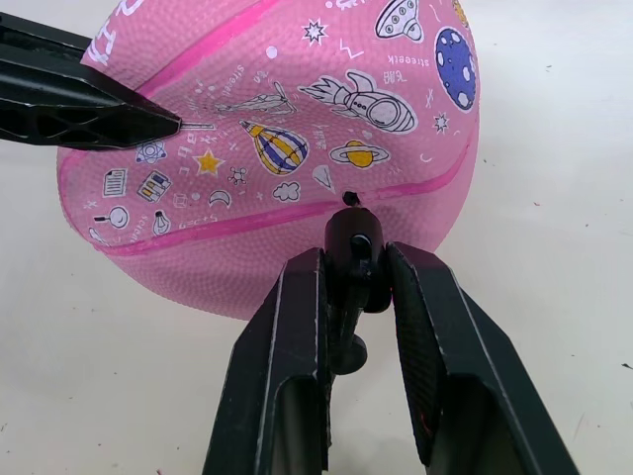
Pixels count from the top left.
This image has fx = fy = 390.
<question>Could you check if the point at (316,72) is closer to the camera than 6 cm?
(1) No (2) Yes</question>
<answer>(1) No</answer>
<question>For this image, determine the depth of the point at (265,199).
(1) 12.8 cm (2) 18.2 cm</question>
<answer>(1) 12.8 cm</answer>
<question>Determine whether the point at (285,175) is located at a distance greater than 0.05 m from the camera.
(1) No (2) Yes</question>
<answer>(2) Yes</answer>
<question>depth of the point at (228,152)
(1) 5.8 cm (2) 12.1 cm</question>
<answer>(2) 12.1 cm</answer>
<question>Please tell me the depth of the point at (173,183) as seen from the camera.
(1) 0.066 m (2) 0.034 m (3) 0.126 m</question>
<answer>(3) 0.126 m</answer>
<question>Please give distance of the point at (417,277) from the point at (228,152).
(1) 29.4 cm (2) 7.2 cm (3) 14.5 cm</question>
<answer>(2) 7.2 cm</answer>
